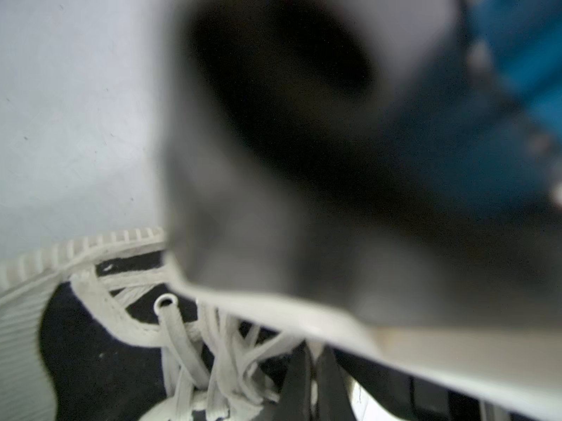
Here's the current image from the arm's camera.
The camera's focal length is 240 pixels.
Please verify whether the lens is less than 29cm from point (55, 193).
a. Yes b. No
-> a
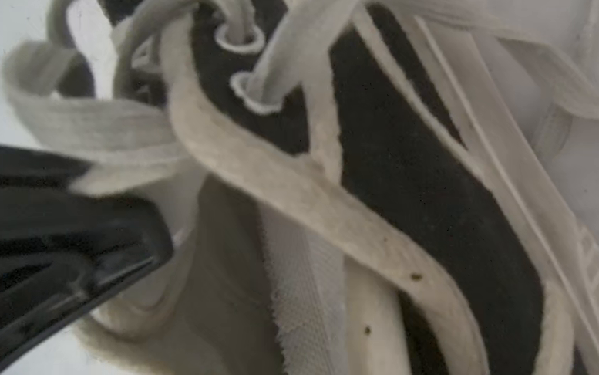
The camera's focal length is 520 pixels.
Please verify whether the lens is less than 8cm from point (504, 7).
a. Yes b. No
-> b
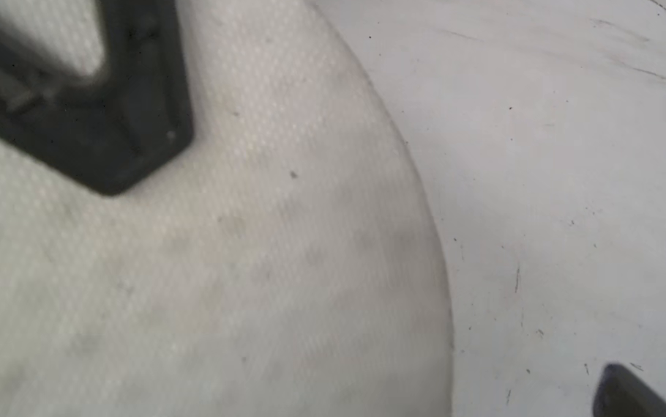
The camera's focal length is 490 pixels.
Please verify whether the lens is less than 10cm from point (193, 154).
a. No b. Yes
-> b
